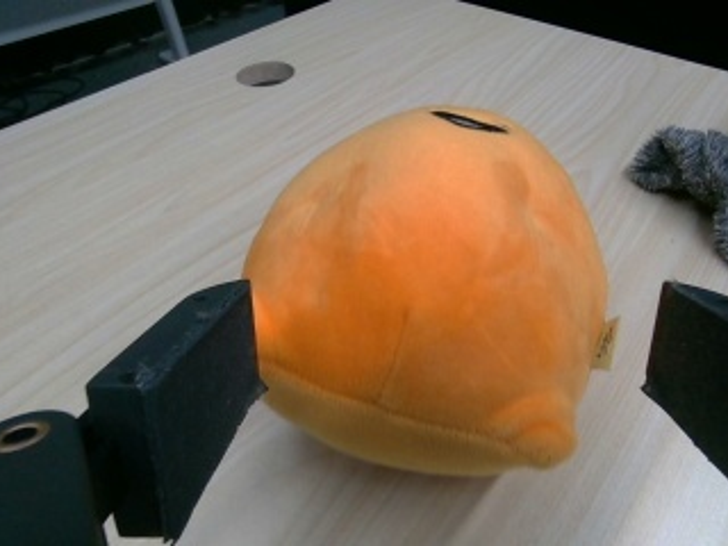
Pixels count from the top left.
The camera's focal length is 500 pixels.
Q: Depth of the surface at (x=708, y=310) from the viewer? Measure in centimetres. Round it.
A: 8 centimetres
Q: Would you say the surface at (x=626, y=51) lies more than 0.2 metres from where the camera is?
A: yep
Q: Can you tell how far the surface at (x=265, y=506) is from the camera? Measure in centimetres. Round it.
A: 19 centimetres
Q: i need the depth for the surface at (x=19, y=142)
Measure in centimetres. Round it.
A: 38 centimetres
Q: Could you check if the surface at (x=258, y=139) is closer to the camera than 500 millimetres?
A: yep
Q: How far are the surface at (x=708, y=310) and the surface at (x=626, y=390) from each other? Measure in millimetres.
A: 145 millimetres
